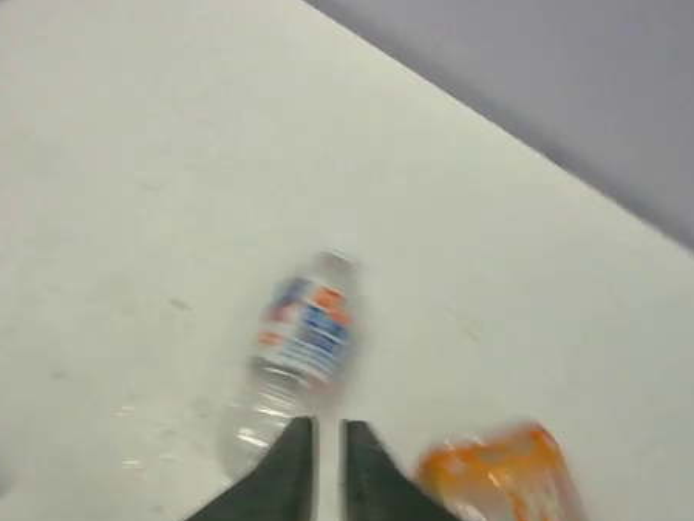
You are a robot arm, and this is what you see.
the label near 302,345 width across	7 cm
